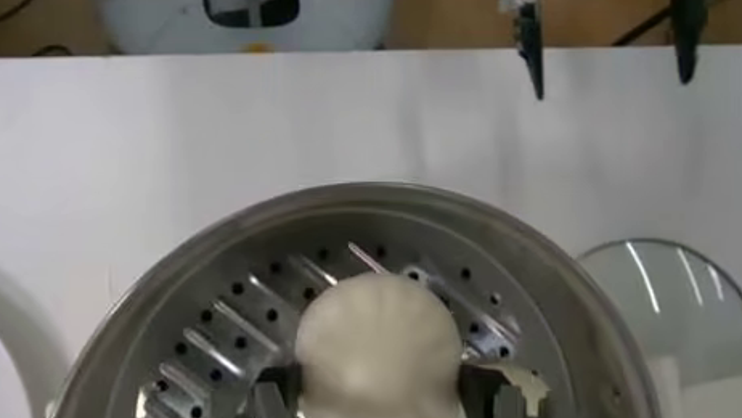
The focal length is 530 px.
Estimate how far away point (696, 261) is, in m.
0.527
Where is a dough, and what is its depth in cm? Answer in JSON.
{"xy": [378, 344], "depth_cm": 22.7}
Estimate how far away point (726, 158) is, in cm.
53.7
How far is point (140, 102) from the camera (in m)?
0.433
